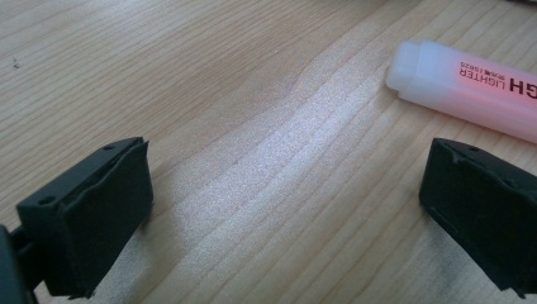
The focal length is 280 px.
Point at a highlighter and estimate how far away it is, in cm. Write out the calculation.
Position in the image: (465, 85)
Endpoints: (459, 117), (478, 58)
Size in the image = √((478 - 459)² + (117 - 58)²) = 62 px
True size ≈ 2.3 cm
Depth = focal length × true size / size in the image = 280 × 2.3 / 62 = 10.4 cm
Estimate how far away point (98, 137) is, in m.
0.104
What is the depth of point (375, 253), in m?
0.089
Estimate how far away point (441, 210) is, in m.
0.079
